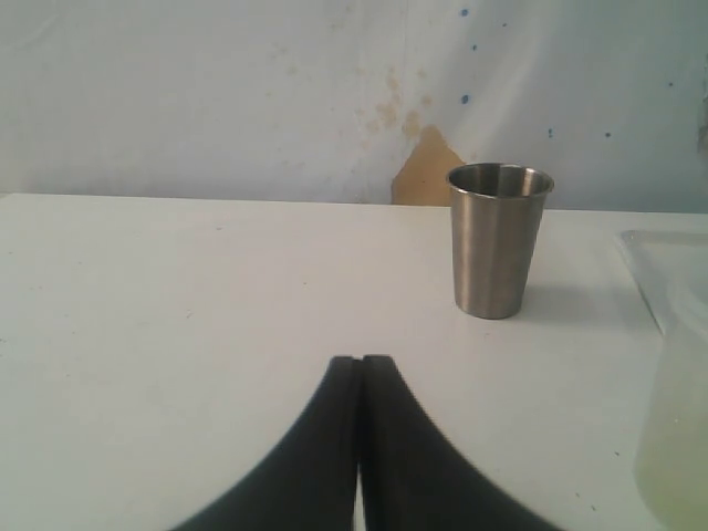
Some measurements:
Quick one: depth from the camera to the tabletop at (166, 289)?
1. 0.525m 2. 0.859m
1
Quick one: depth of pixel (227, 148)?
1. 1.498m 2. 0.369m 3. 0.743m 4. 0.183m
3
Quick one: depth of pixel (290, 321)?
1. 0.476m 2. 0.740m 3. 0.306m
1
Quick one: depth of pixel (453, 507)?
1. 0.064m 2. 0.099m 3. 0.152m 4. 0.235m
1
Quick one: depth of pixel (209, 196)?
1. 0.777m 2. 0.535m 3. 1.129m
1
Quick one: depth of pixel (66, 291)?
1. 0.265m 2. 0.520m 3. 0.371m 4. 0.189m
2
